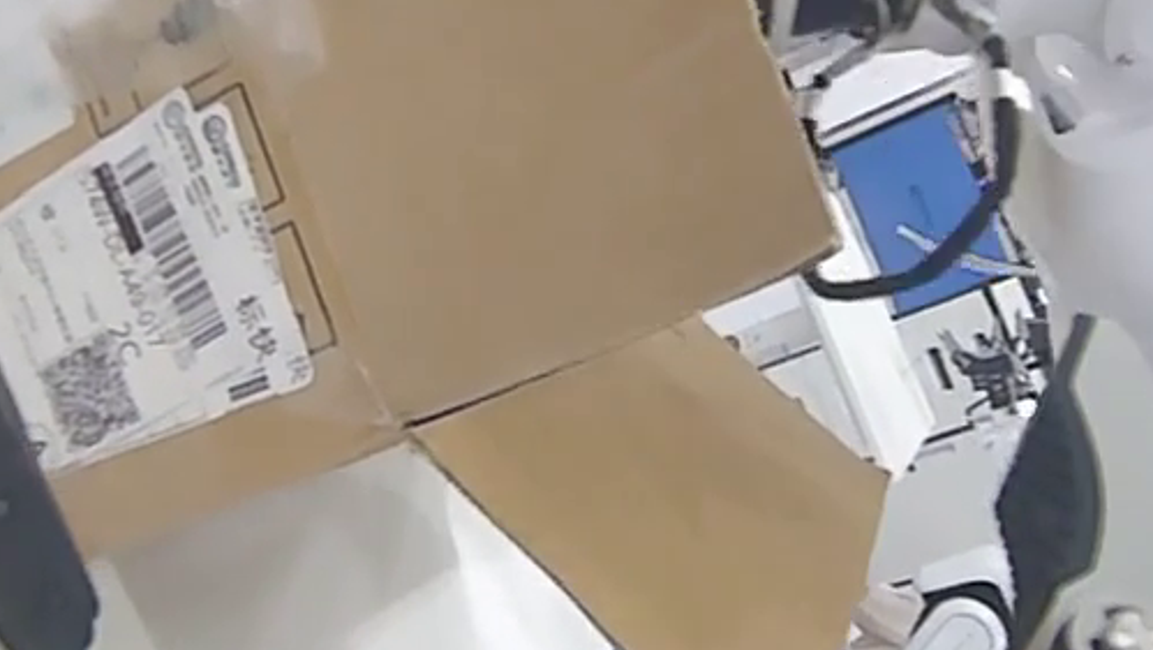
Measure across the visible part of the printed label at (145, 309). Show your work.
Real size: about 8.0 cm
Edges: (71, 162), (203, 422)
Size in pixels = sqrt((203 - 71)^2 + (422 - 162)^2) = 292 px
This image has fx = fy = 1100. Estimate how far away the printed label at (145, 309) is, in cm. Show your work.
Distance = focal length * real size / size in pixels = 1100 * 8.0 / 292 = 30.1 cm
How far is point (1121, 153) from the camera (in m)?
0.377
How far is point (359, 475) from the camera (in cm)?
53.0
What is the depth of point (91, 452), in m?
0.303
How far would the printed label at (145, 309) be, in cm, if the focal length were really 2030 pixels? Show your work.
Distance = focal length * real size / size in pixels = 2030 * 8.0 / 292 = 55.6 cm
